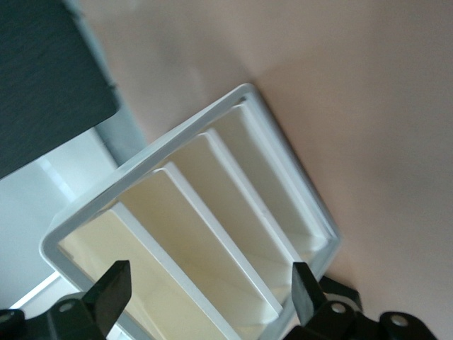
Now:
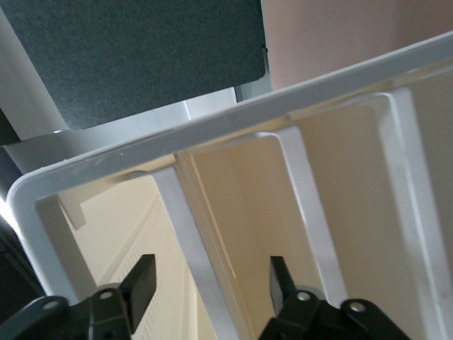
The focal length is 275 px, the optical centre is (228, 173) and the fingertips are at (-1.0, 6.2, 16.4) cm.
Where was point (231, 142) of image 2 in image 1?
[141, 179]
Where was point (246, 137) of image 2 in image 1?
[148, 174]
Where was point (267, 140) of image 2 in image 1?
[159, 172]
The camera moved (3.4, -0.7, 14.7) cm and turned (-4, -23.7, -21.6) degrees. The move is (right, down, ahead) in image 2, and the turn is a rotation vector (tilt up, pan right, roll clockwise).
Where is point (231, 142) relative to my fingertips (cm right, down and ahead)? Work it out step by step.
In image 1: (141, 179)
Lens distortion: small
Without the rotation = (141, 179) rotated by (4, 23.7, 21.6) degrees = (262, 150)
Parallax in x = 262 - 231 = 31 px
Pixels from centre = 262 - 228 = 34 px
Depth = (focal length * move right - pixels from centre * move ahead) / parallax = (275 * 3.4 - 34 * 14.7) / 31 = (935 - 499.8) / 31 = 435.2 / 31 = 14.0 cm
Right of the camera = (x - centre x) * depth / focal length = (231 - 228) * 14.0 / 275 = 0.2 cm
Down from the camera = (y - centre y) * depth / focal length = (142 - 173) * 14.0 / 275 = -1.6 cm
Offset = (right, down, depth) - fingertips = (0.2, -1.6, 14.0) - (-1.0, 6.2, 16.4) = (1.2, -7.8, -2.4) cm
Is that point where the fingertips would close? no
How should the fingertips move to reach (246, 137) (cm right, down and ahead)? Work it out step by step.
In image 1: (148, 174)
Lens distortion: small, but the point shifts too little to triangulate reliably
Depth by eye: about 14.8 cm
Right of the camera = (x - centre x) * depth / focal length = (246 - 228) * 14.8 / 275 = 1.0 cm
Down from the camera = (y - centre y) * depth / focal length = (137 - 173) * 14.8 / 275 = -1.9 cm
Offset = (right, down, depth) - fingertips = (1.0, -1.9, 14.8) - (-1.0, 6.2, 16.4) = (2.0, -8.1, -1.6) cm
Is that point where the fingertips would close? no
